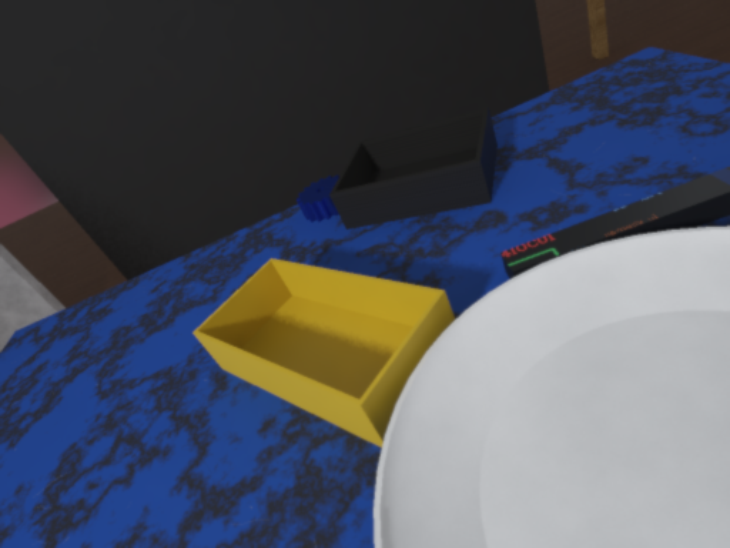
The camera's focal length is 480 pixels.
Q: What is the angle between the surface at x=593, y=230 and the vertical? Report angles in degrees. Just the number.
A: 90
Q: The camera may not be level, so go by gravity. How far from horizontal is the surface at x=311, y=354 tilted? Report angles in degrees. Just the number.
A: 0
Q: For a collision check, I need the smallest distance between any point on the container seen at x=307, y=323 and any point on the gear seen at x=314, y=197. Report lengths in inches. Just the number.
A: 4.2
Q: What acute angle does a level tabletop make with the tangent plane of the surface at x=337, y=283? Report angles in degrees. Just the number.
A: 90
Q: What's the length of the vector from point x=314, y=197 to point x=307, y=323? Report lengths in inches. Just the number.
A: 6.3
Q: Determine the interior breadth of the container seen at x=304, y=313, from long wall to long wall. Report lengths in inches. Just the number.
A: 2.9
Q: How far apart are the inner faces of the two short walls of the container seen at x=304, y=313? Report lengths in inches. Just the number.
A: 5.8
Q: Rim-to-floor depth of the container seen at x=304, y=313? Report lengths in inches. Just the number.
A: 1.4
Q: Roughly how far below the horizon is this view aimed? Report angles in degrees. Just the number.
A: 34
